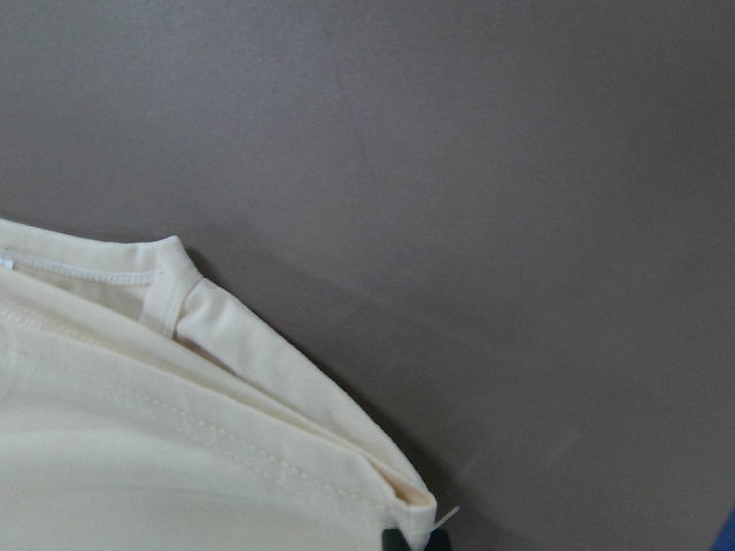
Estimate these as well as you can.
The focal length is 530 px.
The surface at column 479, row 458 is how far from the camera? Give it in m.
0.179 metres
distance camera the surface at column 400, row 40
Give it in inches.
7.3 inches
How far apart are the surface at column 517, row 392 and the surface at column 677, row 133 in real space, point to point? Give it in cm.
9.7 centimetres
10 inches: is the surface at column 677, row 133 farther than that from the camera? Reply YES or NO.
NO
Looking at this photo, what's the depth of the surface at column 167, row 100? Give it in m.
0.203 metres
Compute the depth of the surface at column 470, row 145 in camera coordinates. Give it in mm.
180 millimetres
